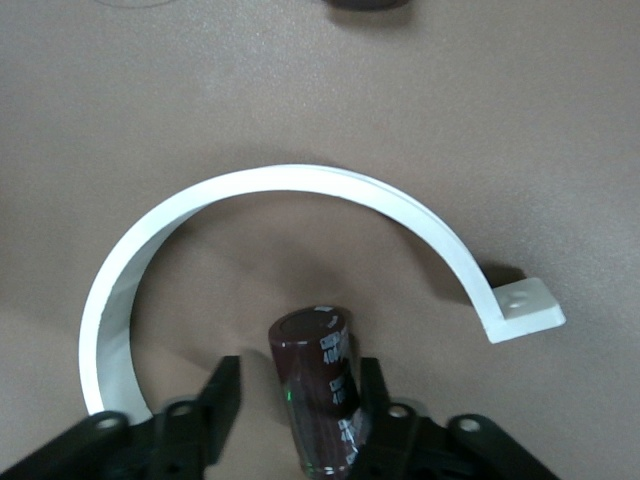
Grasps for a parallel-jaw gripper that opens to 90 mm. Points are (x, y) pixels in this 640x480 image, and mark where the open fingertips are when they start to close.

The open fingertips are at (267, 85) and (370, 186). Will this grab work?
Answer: No

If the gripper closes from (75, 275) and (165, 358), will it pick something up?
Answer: No

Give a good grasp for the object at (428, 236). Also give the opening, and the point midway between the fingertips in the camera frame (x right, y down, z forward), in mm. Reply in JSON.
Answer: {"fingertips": [[232, 136], [267, 222]], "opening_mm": 33, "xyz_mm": [-26, -23, 140]}

